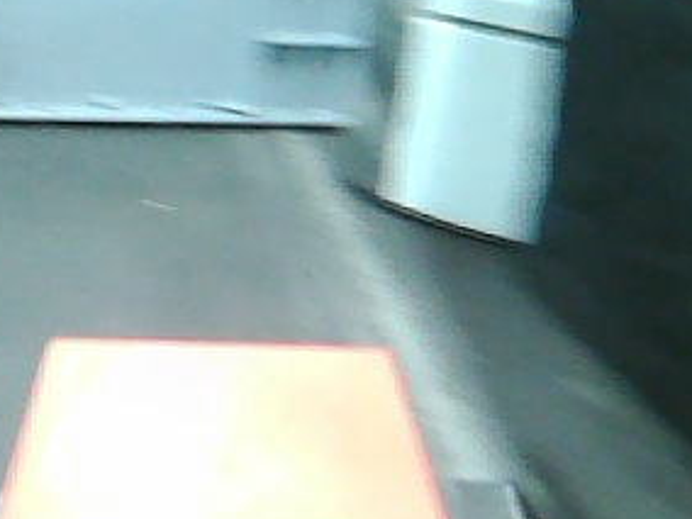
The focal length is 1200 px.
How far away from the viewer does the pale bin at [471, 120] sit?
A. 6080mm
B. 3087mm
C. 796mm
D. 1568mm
C. 796mm
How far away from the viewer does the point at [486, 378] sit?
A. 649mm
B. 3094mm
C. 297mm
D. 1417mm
A. 649mm
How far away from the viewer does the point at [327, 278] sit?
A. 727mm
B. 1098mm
A. 727mm
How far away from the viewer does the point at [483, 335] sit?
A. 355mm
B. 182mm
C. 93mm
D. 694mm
D. 694mm
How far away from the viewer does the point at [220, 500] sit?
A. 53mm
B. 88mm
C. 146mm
B. 88mm
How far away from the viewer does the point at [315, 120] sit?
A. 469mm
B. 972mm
B. 972mm
